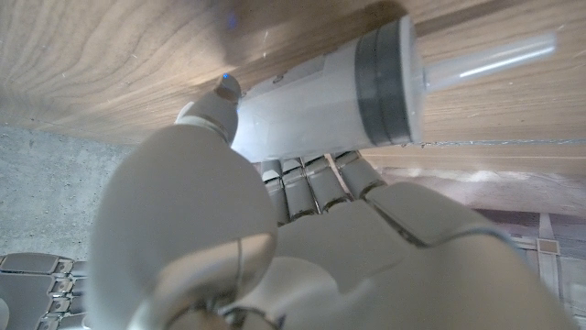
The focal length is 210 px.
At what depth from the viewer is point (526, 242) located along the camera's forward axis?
417 millimetres

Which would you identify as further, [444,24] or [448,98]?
[448,98]

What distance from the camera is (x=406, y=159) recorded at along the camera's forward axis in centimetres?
40.4

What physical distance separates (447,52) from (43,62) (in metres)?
0.291

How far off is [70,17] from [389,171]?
58.8 cm

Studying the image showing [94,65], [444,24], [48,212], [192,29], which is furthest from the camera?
[48,212]

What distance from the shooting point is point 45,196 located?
0.608 meters

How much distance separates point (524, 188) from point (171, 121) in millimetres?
686

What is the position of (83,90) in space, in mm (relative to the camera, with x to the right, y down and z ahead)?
(-222, -79, 222)

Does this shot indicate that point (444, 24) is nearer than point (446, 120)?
Yes

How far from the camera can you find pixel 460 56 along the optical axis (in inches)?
4.22

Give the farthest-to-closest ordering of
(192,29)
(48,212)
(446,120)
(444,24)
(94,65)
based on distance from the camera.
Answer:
(48,212)
(446,120)
(94,65)
(192,29)
(444,24)

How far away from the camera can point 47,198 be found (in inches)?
24.05

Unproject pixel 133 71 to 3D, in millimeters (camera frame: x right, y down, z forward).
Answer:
(-127, -73, 167)

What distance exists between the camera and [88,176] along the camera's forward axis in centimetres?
68.5

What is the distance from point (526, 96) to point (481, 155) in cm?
21.4

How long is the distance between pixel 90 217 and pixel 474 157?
1.044 metres

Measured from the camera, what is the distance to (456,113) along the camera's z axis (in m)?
0.176

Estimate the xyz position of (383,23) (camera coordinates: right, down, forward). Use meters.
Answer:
(0.043, -0.061, 0.093)

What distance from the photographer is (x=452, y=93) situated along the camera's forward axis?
145 mm

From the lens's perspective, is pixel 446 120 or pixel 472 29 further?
pixel 446 120

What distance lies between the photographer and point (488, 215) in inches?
17.53

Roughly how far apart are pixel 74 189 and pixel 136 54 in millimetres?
792
